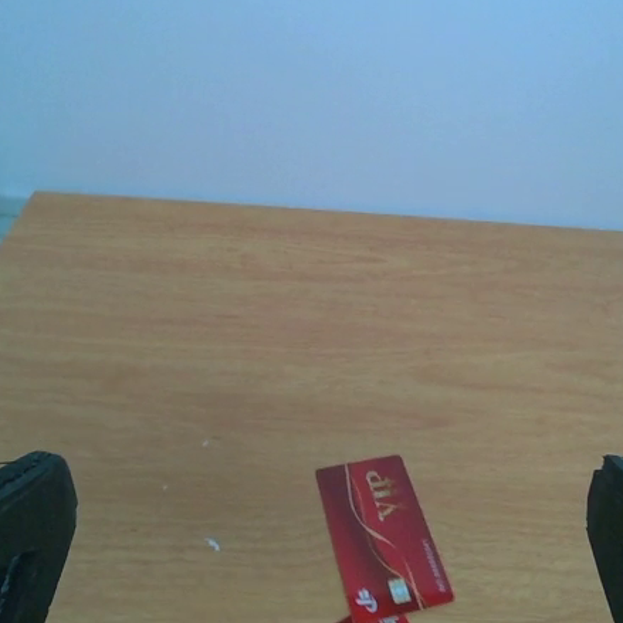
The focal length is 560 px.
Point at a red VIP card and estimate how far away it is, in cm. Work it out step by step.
Position in the image: (390, 566)
Edges: (334, 549), (427, 523)
Size in the image = sqrt((427 - 334)**2 + (549 - 523)**2) = 97 px
True size ~ 5.4 cm
Depth = focal length * true size / size in the image = 560 * 5.4 / 97 = 31.2 cm
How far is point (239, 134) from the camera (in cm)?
47.0
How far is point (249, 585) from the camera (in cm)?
27.6
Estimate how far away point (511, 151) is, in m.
0.481
